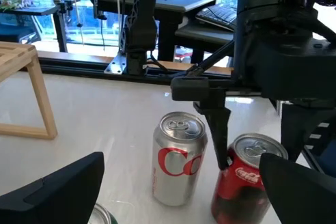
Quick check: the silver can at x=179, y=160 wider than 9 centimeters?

no

